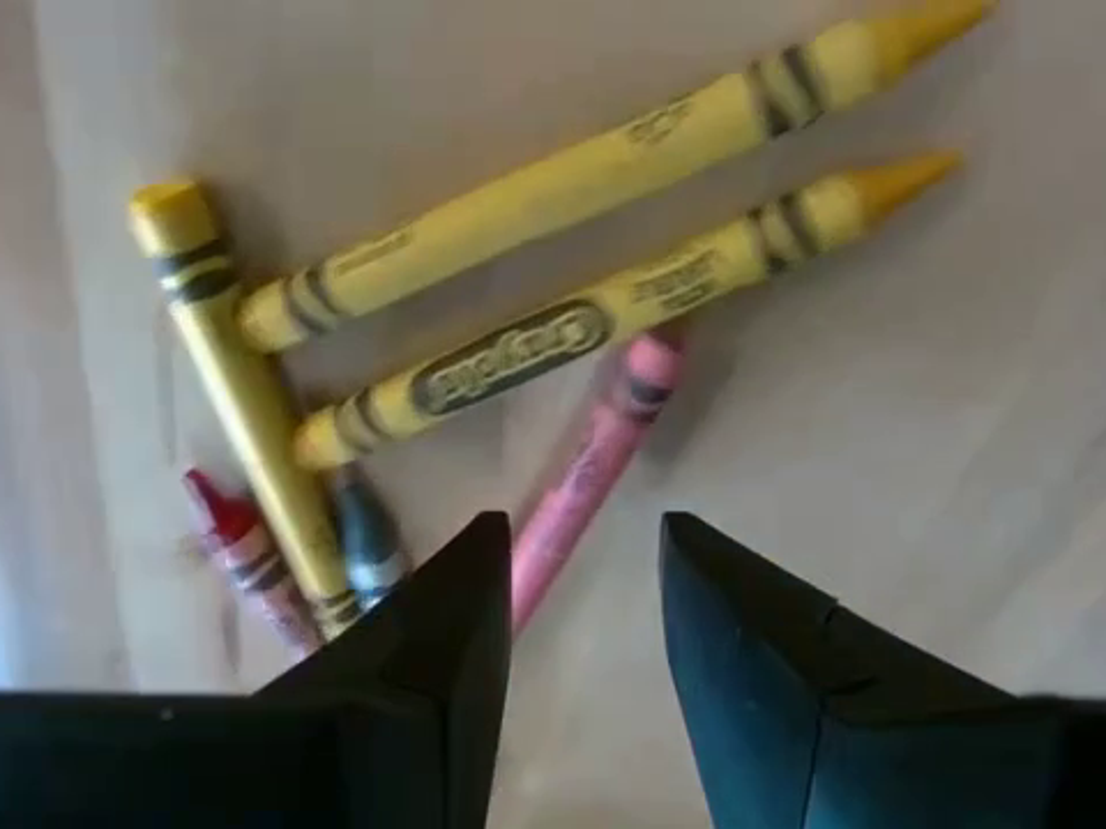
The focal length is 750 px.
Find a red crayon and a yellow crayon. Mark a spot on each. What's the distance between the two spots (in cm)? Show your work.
Red crayon: pixel (236, 537), depth ≈ 11.9 cm
Yellow crayon: pixel (821, 217), depth ≈ 8.7 cm
Difference in the image plane ≈ 9.1 cm
Depth difference = 11.9 - 8.7 = 3.2 cm
Straight-line distance = √(difference in the image plane² + depth difference²) = √(9.1² + 3.2²) = 9.6 cm
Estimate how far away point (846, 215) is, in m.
0.087
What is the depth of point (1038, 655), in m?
0.136
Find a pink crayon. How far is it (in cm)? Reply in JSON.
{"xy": [625, 411], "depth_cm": 10.8}
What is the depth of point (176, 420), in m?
0.113
